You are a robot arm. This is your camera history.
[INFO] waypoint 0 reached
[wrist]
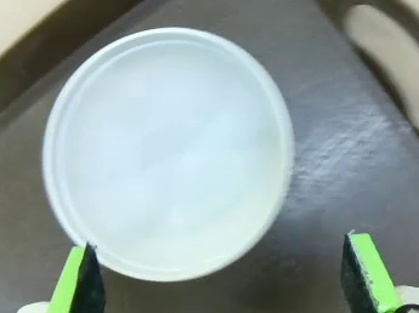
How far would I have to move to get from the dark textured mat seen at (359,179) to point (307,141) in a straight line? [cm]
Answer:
3.6
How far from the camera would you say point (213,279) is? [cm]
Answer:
24.1
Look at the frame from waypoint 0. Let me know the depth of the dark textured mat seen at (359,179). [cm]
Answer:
23.1
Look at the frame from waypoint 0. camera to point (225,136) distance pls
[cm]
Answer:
23.5
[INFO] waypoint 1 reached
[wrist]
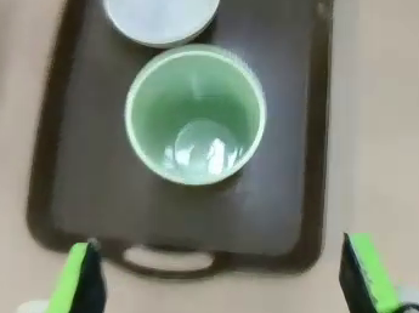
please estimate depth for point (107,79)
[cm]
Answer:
44.6
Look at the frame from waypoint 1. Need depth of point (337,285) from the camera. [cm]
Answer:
40.9
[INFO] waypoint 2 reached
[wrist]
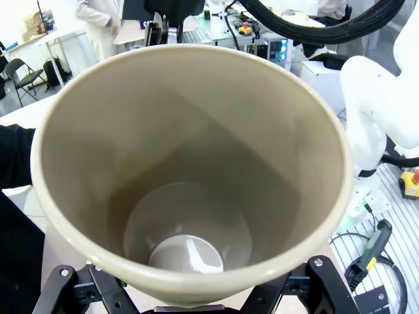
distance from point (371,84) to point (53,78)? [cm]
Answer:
380.3
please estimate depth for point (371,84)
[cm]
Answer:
37.9
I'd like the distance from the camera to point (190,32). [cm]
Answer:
182.0
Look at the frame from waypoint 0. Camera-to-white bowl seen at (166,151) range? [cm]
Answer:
23.9
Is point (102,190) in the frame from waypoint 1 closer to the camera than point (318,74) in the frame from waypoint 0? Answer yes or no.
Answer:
No.
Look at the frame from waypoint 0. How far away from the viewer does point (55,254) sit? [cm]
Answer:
25.5
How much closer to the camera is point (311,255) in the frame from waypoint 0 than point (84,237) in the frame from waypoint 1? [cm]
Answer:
18.9
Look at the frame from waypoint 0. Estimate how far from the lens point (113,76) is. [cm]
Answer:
21.1
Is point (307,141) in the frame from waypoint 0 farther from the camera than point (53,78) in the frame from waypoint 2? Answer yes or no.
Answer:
No.
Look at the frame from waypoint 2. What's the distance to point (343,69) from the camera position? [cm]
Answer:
45.4
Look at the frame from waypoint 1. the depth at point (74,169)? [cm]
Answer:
43.3
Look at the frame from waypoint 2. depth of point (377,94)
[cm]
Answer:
36.9
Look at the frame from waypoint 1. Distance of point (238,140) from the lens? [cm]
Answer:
41.5
